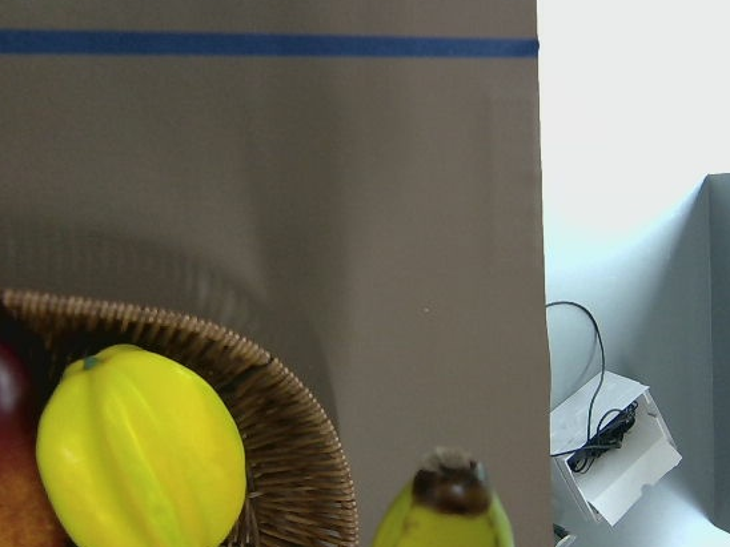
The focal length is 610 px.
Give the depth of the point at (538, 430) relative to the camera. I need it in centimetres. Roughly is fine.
about 40 centimetres
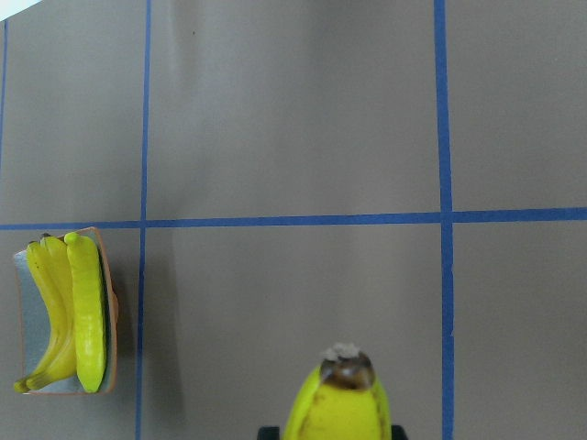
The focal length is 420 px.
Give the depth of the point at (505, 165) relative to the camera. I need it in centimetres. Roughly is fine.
about 36 centimetres
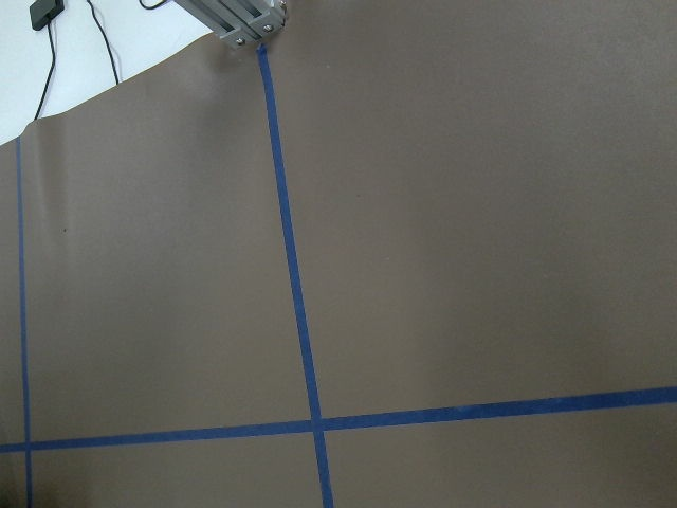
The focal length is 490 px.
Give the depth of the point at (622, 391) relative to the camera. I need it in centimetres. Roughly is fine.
about 32 centimetres
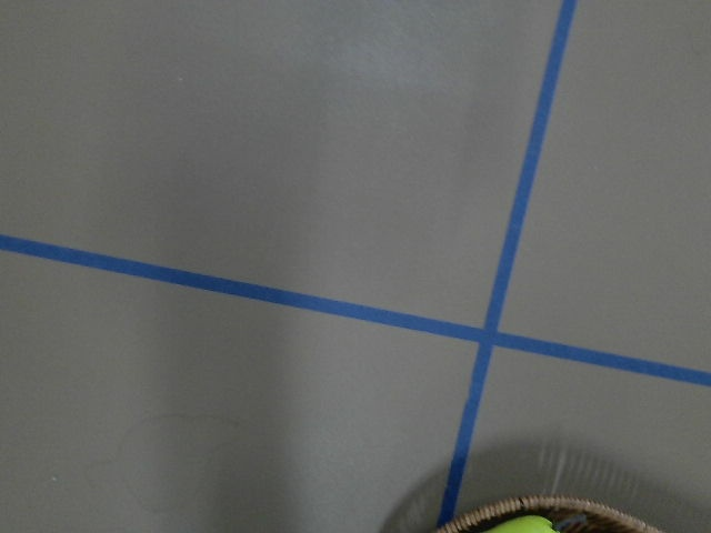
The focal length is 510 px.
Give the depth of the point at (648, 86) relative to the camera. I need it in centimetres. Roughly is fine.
about 35 centimetres
